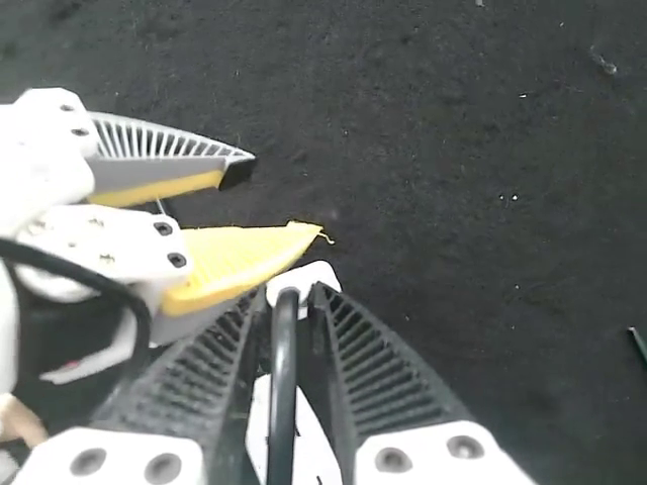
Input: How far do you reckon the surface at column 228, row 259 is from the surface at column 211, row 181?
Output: 2.1 inches.
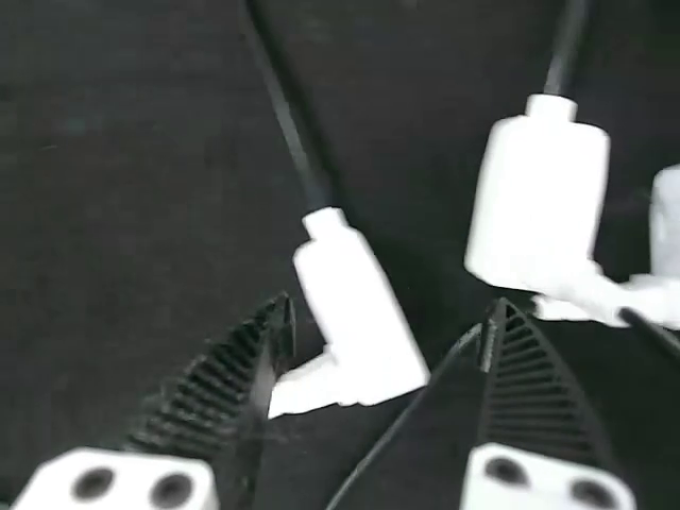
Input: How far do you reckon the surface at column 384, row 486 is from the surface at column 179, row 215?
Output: 4.5 inches.
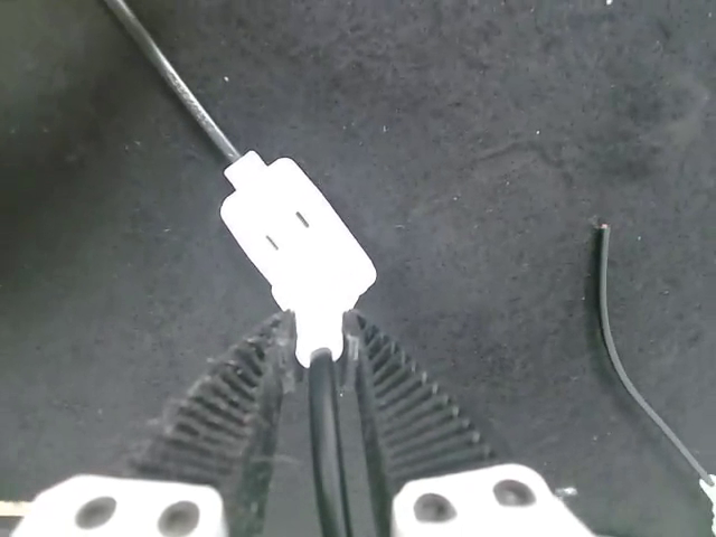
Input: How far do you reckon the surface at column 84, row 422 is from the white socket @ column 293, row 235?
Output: 4.5 inches.
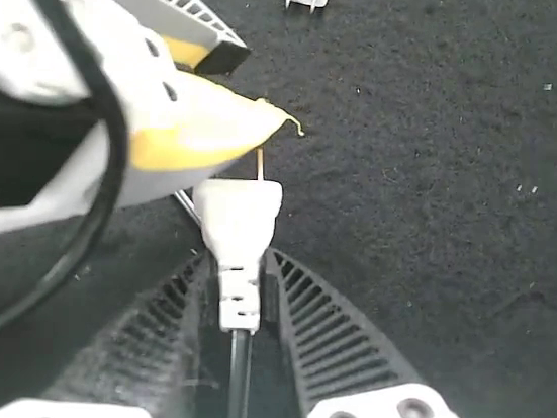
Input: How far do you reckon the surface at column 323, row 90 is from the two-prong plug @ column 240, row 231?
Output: 4.6 inches.
